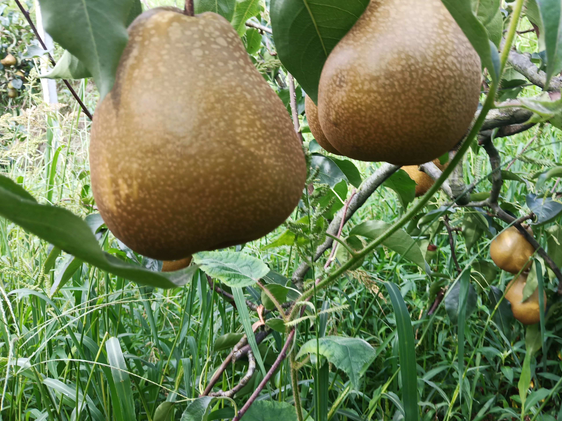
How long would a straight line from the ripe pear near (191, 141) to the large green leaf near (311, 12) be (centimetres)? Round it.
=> About 12 cm, straight-line.
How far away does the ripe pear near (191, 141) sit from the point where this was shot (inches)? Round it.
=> Around 11 in.
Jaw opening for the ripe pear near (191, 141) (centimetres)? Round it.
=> That'd be about 9 cm.
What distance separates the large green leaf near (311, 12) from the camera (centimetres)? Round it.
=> I'd estimate 37 cm.
